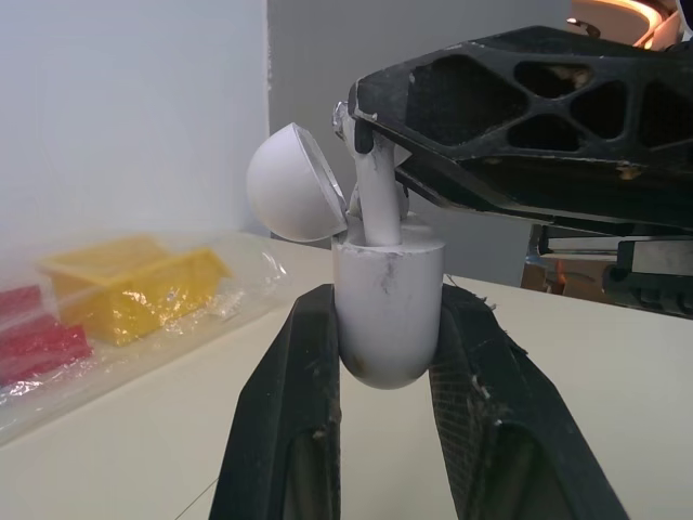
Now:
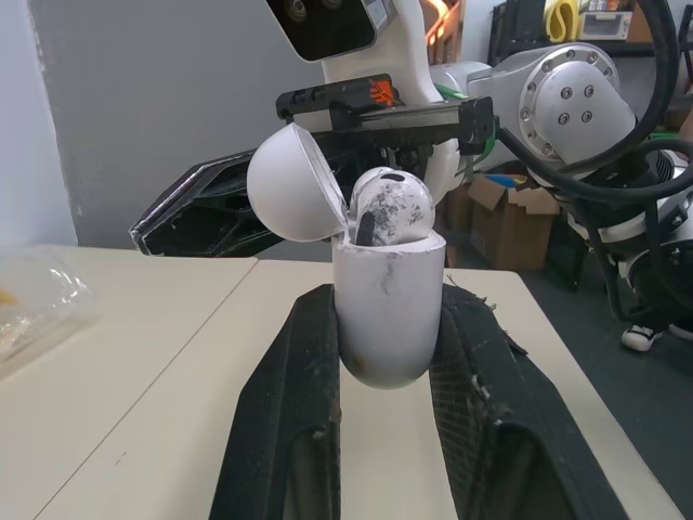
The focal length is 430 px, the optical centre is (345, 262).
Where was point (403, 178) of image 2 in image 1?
moved
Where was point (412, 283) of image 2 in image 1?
moved
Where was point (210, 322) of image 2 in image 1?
hidden
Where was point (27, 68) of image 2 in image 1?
[260, 87]
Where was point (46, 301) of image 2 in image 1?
[255, 279]
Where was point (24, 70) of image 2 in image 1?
[258, 89]
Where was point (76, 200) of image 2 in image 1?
hidden
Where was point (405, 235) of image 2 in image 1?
moved
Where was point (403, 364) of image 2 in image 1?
on the gripper
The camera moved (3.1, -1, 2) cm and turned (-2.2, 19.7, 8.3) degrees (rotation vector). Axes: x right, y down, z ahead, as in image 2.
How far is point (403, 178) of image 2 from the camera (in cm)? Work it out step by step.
Match in image 1: it moved, so can't triangulate
Estimated depth ≈ 7.8 cm
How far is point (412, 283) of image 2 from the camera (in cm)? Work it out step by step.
Match in image 1: it moved, so can't triangulate
Estimated depth ≈ 7.4 cm
